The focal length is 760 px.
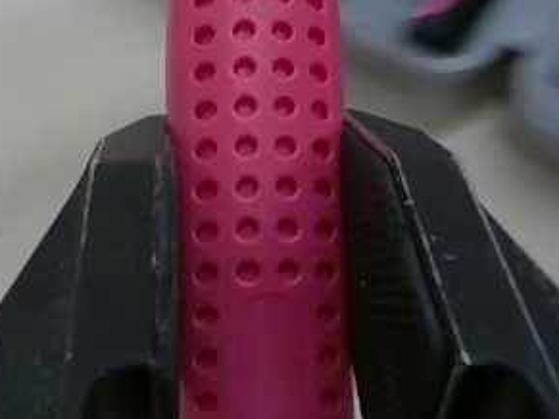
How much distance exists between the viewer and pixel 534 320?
61mm

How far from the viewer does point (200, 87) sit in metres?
0.084

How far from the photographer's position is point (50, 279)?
6.2 cm

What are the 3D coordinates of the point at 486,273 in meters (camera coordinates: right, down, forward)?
(0.017, 0.005, 0.063)

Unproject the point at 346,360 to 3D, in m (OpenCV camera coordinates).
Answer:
(0.007, 0.016, 0.083)

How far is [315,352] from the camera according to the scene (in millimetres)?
82

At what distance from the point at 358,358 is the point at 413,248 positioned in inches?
0.74

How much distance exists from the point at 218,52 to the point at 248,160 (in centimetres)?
1.3

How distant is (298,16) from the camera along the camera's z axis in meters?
0.087

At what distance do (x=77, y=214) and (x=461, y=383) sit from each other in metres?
0.035

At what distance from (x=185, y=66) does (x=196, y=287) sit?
0.025 metres

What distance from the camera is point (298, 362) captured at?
0.081 metres

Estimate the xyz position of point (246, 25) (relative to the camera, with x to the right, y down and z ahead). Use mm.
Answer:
(-4, -21, 86)

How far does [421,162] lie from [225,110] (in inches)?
0.89

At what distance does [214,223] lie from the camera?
8.2 centimetres

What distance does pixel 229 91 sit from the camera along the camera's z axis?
8.4 centimetres

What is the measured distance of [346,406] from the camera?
8.3 centimetres
